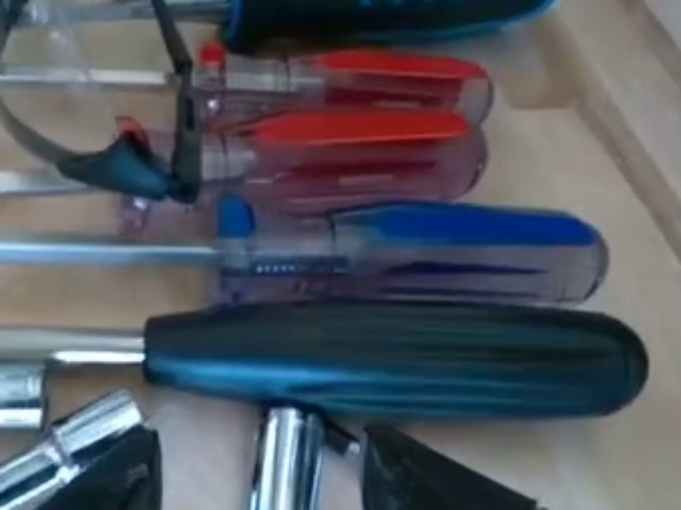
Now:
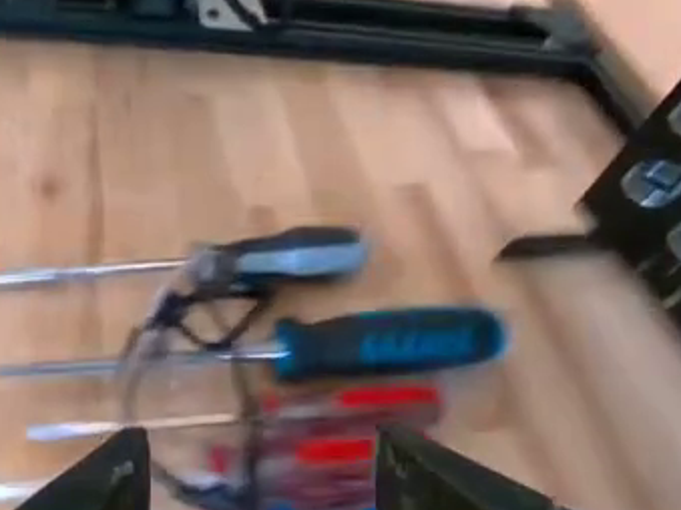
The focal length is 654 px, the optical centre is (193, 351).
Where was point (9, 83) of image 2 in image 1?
out of view
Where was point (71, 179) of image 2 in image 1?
out of view
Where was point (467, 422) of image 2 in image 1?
[508, 99]
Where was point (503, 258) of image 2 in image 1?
out of view
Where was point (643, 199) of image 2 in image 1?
out of view
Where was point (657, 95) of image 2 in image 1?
out of view
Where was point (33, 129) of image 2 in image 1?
out of view
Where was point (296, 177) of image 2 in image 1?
out of view
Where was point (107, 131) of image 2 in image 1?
out of view
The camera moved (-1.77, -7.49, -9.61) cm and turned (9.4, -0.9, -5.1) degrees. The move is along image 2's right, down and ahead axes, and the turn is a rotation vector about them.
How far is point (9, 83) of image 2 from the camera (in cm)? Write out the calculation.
Match in image 1: out of view, so can't triangulate
Depth ≈ 42.0 cm
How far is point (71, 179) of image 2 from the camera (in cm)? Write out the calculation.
Match in image 1: out of view, so can't triangulate
Depth ≈ 38.1 cm
